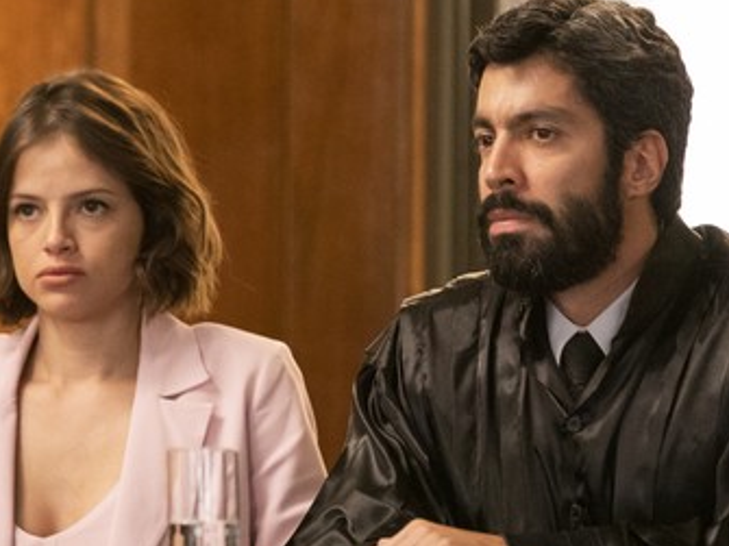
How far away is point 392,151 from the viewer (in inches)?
382

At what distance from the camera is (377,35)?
9.70 m

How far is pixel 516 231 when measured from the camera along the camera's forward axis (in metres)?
6.22

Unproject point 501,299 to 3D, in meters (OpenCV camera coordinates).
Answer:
(0.18, 0.03, 6.52)

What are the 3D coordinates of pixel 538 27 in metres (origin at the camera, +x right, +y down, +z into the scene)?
(0.22, -0.31, 6.30)

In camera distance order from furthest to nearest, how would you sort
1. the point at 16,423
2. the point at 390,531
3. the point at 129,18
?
the point at 129,18
the point at 16,423
the point at 390,531

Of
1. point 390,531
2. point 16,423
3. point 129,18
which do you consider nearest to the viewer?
point 390,531

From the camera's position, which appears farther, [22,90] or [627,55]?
[22,90]

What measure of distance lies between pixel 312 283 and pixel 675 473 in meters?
3.79

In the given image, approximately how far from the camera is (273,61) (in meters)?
9.74

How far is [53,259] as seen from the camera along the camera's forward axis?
290 inches

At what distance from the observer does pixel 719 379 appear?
19.8 ft

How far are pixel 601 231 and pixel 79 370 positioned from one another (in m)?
1.52

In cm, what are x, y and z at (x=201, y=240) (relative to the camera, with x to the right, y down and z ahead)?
(-25, -5, 761)

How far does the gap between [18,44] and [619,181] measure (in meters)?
3.49

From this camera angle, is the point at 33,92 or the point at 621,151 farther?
the point at 33,92

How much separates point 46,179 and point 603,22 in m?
1.36

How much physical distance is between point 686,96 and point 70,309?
4.03 ft

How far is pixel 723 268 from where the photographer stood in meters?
6.30

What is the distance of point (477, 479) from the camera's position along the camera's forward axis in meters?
6.34

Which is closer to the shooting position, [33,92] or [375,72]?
[33,92]

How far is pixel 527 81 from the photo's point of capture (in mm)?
6299

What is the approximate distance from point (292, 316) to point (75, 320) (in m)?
2.26
